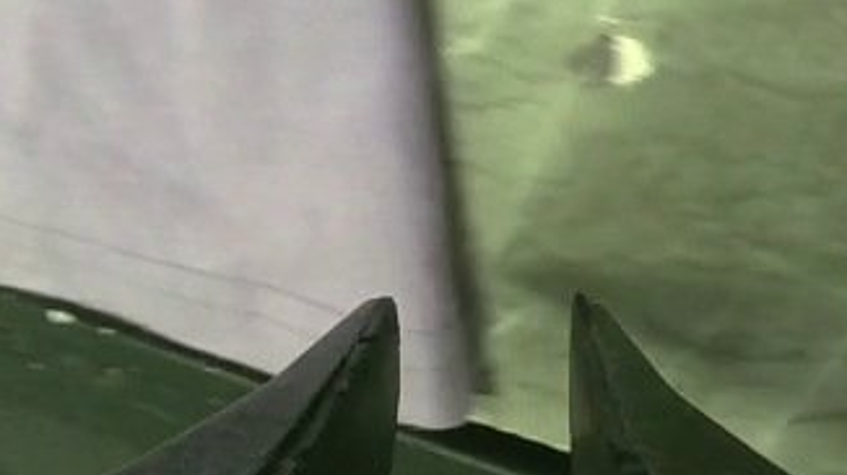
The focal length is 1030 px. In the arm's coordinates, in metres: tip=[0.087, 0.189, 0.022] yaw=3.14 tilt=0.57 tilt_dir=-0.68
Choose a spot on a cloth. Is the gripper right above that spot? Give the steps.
Cloth: at (42, 3)
Going straight down, the gripper lands at: (524, 277)
Error right in the image ~ -0.093 m
Error up in the image ~ 0.032 m
Image right, in the arm's axes = (cos(yaw), sin(yaw)) = (cos(3.14), sin(3.14)) = (-1.000, 0.002)
Image up, in the arm's axes = (-sin(yaw), cos(yaw)) = (-0.002, -1.000)
Move = error right * image right + error up * image up = -0.093 * (-1.000, 0.002) + 0.032 * (-0.002, -1.000) = (0.093, -0.032) m
Goal = tip + move = (0.087, 0.189) + (0.093, -0.032) = (0.180, 0.157) m
Length of the move = sqrt(0.093**2 + (-0.032)**2) = 0.098 m
Lined up (within 0.02 m)? 0.098 >= 0.02, so no
